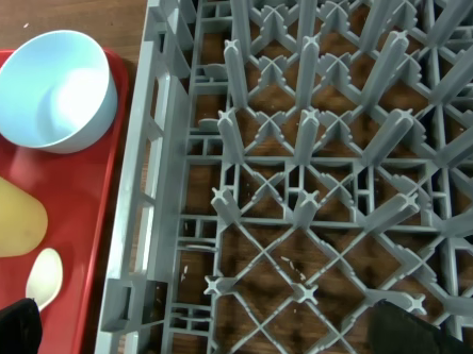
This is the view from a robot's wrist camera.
With respect to the gripper tips, the lateral displacement of the grey rack at (467,33) is 21.5cm right.
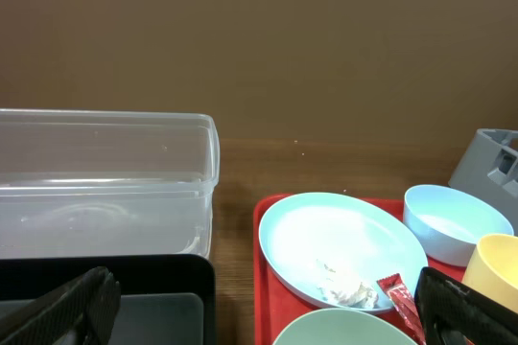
With respect to the gripper tips, the lateral displacement of the black tray at (22,278) is 20.4cm left.
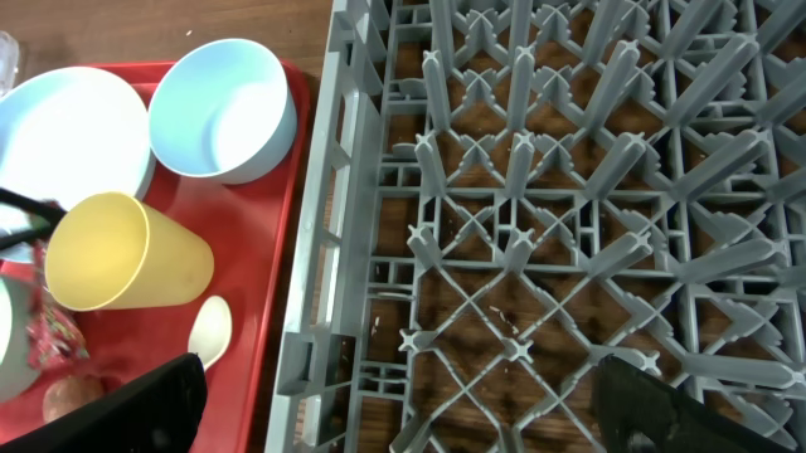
With respect to the gripper tips, the lateral displacement of the grey rack at (723,117) is 21.7cm right.
